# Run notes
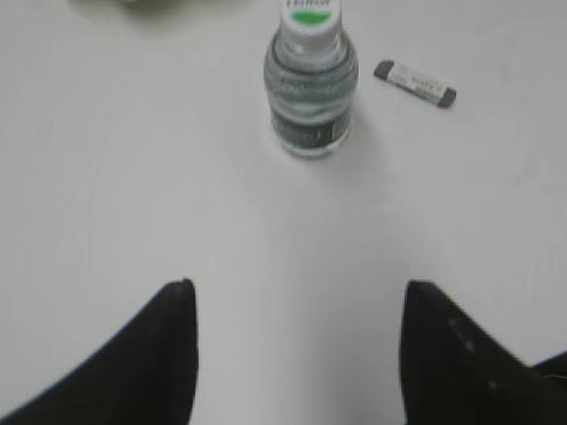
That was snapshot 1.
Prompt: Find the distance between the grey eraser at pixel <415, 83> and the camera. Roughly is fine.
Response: roughly 45 centimetres

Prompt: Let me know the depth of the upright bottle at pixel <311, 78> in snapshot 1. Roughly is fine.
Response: roughly 32 centimetres

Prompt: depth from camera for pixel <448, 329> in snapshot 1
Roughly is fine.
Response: roughly 10 centimetres

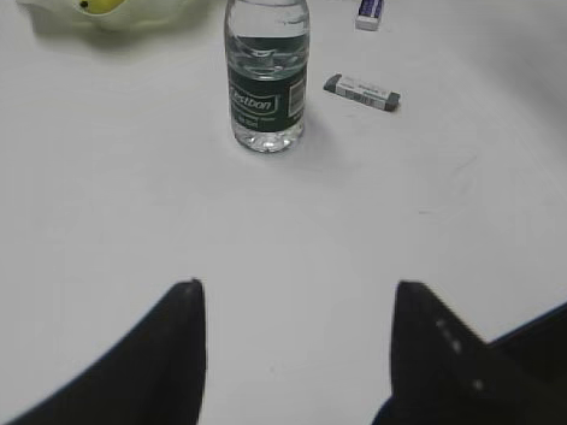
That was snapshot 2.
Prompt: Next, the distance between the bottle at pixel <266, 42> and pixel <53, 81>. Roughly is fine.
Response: roughly 23 centimetres

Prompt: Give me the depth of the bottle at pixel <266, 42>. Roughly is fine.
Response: roughly 36 centimetres

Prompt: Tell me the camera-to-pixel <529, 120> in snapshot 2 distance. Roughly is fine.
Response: roughly 48 centimetres

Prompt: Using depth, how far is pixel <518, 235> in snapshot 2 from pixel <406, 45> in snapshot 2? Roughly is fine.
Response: roughly 21 centimetres

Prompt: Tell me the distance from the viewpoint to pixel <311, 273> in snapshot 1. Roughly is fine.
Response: roughly 43 centimetres

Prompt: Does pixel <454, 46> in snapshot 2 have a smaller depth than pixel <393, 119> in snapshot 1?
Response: no

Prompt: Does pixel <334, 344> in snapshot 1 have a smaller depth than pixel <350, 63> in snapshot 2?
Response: yes

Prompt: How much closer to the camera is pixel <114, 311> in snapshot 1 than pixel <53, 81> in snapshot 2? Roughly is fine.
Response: 7 centimetres

